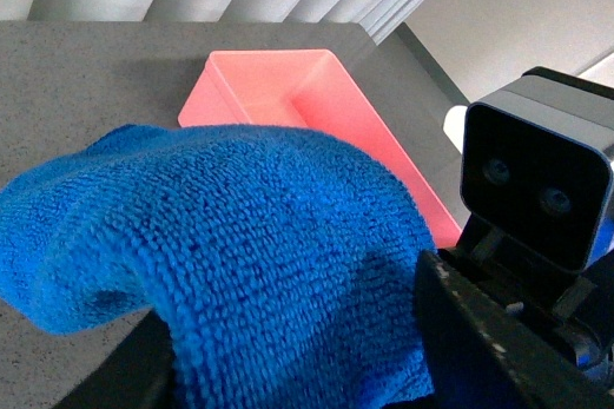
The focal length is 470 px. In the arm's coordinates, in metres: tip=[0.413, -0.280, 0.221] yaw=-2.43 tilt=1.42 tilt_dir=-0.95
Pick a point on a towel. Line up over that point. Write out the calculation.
Towel: at (272, 242)
Spot straight below the gripper: (311, 269)
Error right in the picture ≈ -0.015 m
Error up in the picture ≈ -0.005 m (measured in the arm's xy plane; from this camera angle, the point appears above the landing spot)
Picture right, in the arm's axes = (cos(yaw), sin(yaw)) = (cos(-2.43), sin(-2.43)) = (-0.757, -0.653)
Picture up, in the arm's axes = (-sin(yaw), cos(yaw)) = (0.653, -0.757)
Move = error right × picture right + error up × picture up = -0.015 × (-0.757, -0.653) + (-0.005) × (0.653, -0.757) = (0.008, 0.014) m
New position = tip + move = (0.413, -0.280) + (0.008, 0.014) = (0.421, -0.266) m
Distance to move = √(0.008² + 0.014²) = 0.016 m
Lined up before the move (within 0.02 m)? 0.016 < 0.02, so yes
